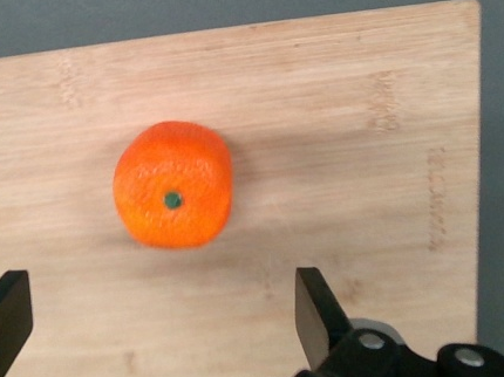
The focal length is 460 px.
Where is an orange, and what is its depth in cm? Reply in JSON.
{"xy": [172, 175], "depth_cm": 22.4}
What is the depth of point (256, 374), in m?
0.309
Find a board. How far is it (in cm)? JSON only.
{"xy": [345, 115], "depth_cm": 26.8}
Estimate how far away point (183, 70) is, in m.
0.265
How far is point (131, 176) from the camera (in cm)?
22.7
